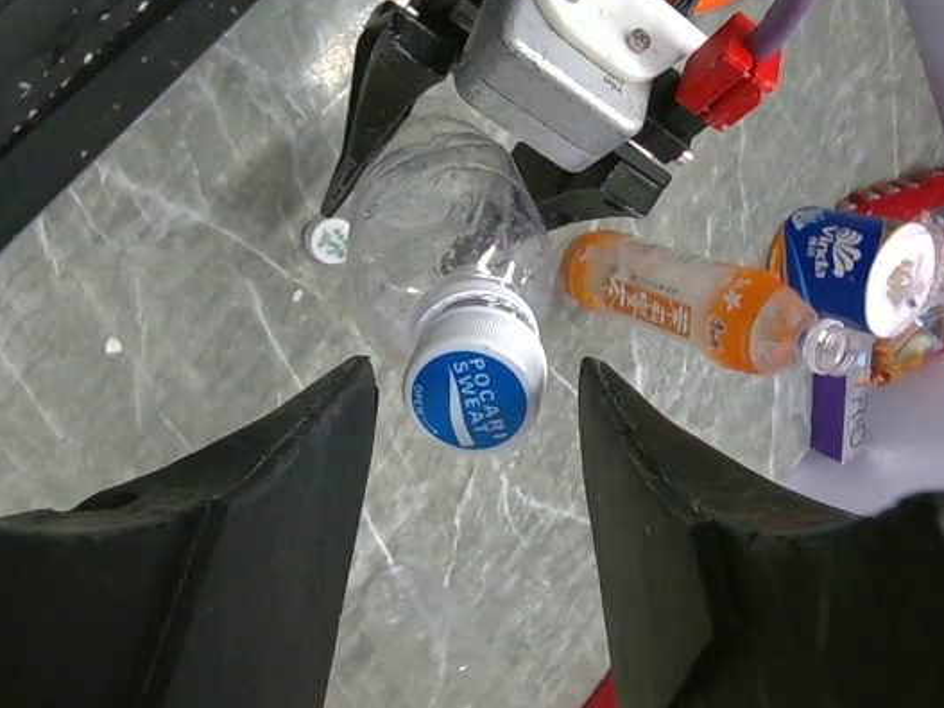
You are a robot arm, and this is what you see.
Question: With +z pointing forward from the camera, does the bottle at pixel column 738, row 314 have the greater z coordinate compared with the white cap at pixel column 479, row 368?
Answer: yes

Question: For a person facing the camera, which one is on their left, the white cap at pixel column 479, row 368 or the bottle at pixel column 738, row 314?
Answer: the bottle

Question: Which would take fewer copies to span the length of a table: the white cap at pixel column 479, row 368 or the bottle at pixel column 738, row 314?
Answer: the bottle

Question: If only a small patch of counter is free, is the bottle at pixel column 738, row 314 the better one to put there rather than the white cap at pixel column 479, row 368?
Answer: no

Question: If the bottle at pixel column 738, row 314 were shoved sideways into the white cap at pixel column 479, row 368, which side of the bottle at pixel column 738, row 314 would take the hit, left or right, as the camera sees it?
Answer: left

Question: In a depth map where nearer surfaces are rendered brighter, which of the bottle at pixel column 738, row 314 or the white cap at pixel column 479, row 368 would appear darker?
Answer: the bottle

